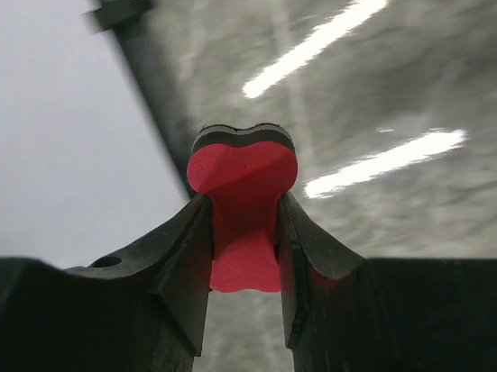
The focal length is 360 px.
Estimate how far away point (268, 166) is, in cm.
12.3
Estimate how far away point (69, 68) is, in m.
0.220
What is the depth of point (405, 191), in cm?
19.9
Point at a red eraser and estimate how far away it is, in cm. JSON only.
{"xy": [244, 168], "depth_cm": 12.4}
